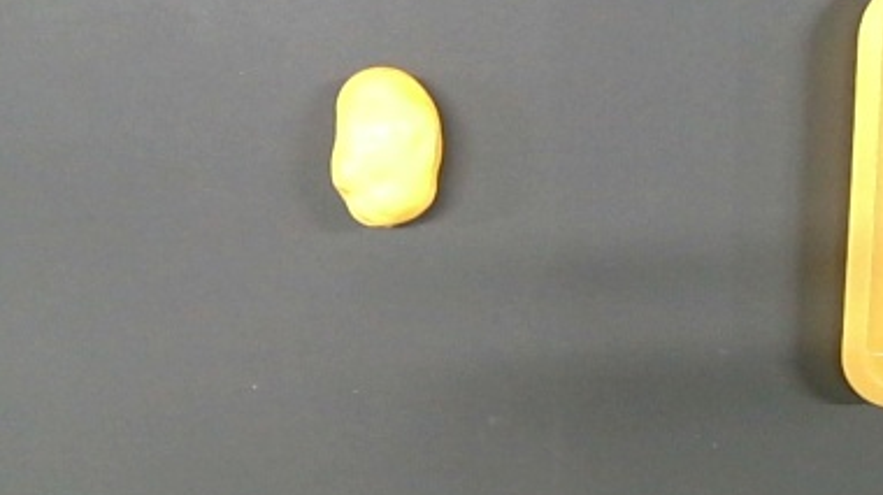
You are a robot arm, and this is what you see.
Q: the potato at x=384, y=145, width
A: 65 mm
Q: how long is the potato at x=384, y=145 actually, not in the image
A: 94 mm
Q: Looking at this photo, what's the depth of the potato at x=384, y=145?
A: 519 mm
